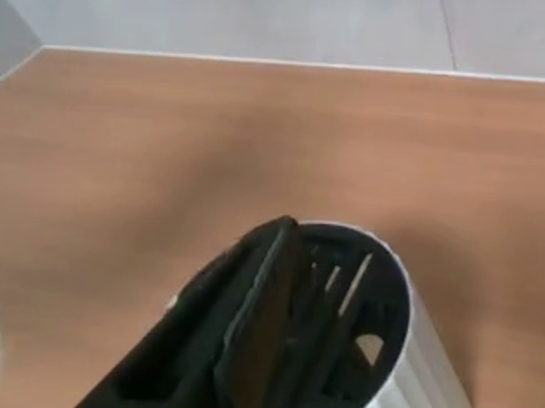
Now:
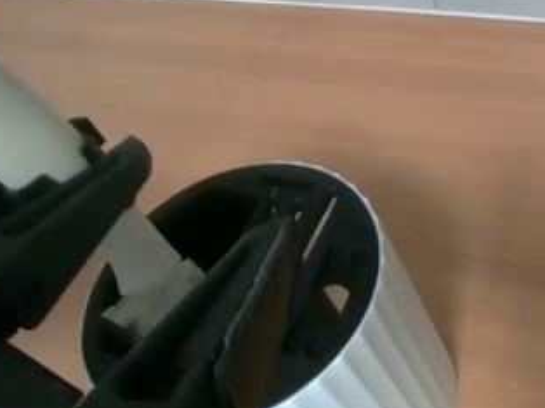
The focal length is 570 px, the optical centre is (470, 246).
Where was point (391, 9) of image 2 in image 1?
[414, 69]
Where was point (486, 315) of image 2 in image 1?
[504, 360]
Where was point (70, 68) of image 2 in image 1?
[115, 123]
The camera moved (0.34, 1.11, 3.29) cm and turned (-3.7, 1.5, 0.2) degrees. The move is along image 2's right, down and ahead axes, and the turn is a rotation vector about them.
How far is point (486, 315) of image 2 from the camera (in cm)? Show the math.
Match in image 1: (504, 360)
Lens distortion: small
With the camera's turn undone = (504, 360) rotated by (3.7, -1.5, -0.2) degrees = (489, 322)
Shift in y = 322 - 315 = 7 px, too small to triangulate
Depth ~ 48.3 cm
